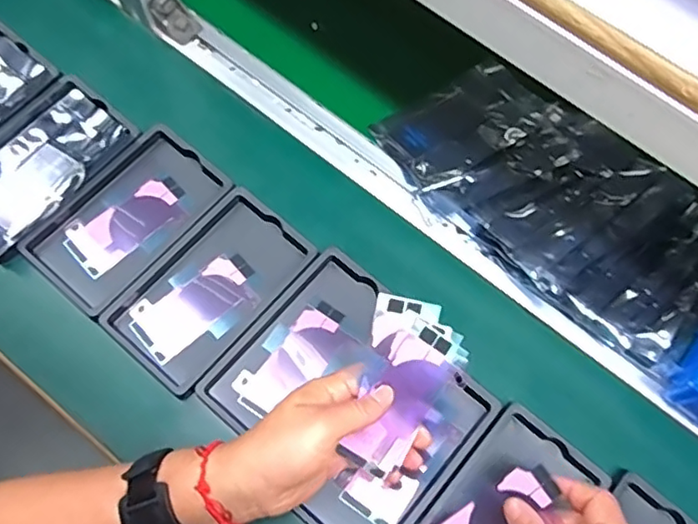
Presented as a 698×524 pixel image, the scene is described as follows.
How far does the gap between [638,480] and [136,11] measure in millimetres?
587

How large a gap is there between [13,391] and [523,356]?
1.106 meters

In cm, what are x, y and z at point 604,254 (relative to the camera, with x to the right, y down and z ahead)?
(20.6, -0.5, 48.1)

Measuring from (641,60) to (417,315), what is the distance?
0.193 metres

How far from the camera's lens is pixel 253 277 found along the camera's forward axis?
1.608 ft

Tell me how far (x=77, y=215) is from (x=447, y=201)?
31.5 centimetres

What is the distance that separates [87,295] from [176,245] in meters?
0.080

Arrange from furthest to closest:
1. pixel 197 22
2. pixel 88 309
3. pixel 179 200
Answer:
pixel 197 22, pixel 179 200, pixel 88 309

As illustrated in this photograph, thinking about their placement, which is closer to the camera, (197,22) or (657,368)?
(657,368)

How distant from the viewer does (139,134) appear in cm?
51.8

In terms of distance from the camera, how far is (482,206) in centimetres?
51.4

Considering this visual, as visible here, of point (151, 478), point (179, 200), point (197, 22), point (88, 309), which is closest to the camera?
point (151, 478)

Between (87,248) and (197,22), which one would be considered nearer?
(87,248)

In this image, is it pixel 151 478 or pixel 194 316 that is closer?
pixel 151 478

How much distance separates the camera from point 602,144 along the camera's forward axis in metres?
0.525

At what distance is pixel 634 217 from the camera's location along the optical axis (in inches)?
19.08

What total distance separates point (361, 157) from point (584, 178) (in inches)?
7.60

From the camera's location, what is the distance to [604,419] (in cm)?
47.5

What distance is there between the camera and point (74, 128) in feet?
1.740

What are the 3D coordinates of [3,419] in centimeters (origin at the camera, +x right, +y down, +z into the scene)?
(-69.1, 31.5, 117.6)

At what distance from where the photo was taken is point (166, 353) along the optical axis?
465 millimetres

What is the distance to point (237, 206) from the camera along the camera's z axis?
51.0cm

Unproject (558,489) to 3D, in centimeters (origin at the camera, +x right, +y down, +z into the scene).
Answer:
(13.7, 14.9, 38.2)
